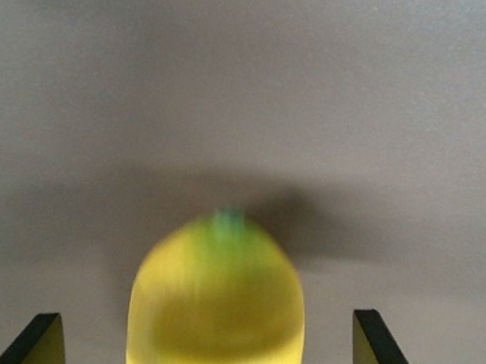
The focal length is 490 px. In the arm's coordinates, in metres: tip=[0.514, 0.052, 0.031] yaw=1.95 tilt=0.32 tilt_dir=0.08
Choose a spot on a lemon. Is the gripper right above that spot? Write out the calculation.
Lemon: pixel (215, 330)
Going straight down, the gripper lands at: (209, 317)
Error right in the picture ≈ 0.005 m
Error up in the picture ≈ 0.015 m (measured parallel to the ground, though from here the point appears below the landing spot)
Picture right, in the arm's axes = (cos(yaw), sin(yaw)) = (cos(1.95), sin(1.95)) = (-0.370, 0.929)
Picture up, in the arm's axes = (-sin(yaw), cos(yaw)) = (-0.929, -0.370)
Move = error right × picture right + error up × picture up = 0.005 × (-0.370, 0.929) + 0.015 × (-0.929, -0.370) = (-0.016, -0.001) m
Goal = tip + move = (0.514, 0.052) + (-0.016, -0.001) = (0.498, 0.051) m
Length of the move = √((-0.016)² + (-0.001)²) = 0.016 m
Lined up (within 0.02 m)? 0.016 < 0.02, so yes
